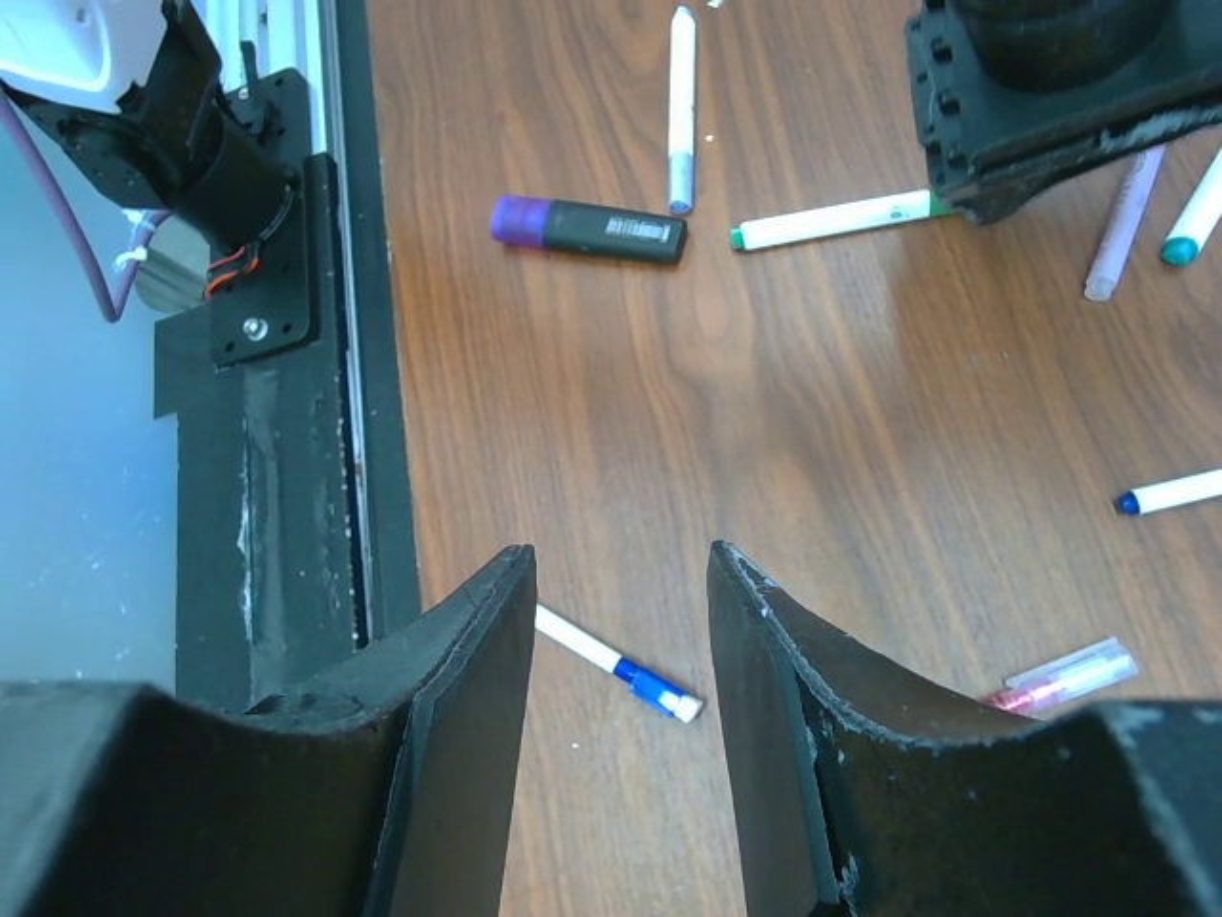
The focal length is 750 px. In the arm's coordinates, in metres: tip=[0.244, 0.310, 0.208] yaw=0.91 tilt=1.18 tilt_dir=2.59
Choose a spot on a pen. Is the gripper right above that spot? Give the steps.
Pen: at (663, 696)
Going straight down, the gripper lands at: (741, 632)
Offset right in the picture: about -0.033 m
Offset up in the picture: about -0.027 m
Picture right, in the arm's axes = (cos(yaw), sin(yaw)) = (cos(0.91), sin(0.91)) = (0.614, 0.790)
Picture up, in the arm's axes = (-sin(yaw), cos(yaw)) = (-0.790, 0.614)
Move = offset right * picture right + offset up * picture up = -0.033 * (0.614, 0.790) + (-0.027) * (-0.790, 0.614) = (0.001, -0.043) m
Target = tip + move = (0.244, 0.310) + (0.001, -0.043) = (0.245, 0.267) m
Length of the move = sqrt(0.001^2 + (-0.043)^2) = 0.043 m
Lined up (within 0.02 m)? 0.043 >= 0.02, so no
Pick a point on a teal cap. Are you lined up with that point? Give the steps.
Teal cap: at (1180, 249)
Going straight down, the gripper lands at: (741, 632)
Offset right in the picture: about 0.191 m
Offset up in the picture: about 0.150 m
Picture right, in the arm's axes = (cos(yaw), sin(yaw)) = (cos(0.91), sin(0.91)) = (0.614, 0.790)
Picture up, in the arm's axes = (-sin(yaw), cos(yaw)) = (-0.790, 0.614)
Move = offset right * picture right + offset up * picture up = 0.191 * (0.614, 0.790) + 0.150 * (-0.790, 0.614) = (-0.001, 0.243) m
Target = tip + move = (0.244, 0.310) + (-0.001, 0.243) = (0.243, 0.553) m
Length of the move = sqrt((-0.001)^2 + 0.243^2) = 0.243 m
Lined up (within 0.02 m)? 0.243 >= 0.02, so no
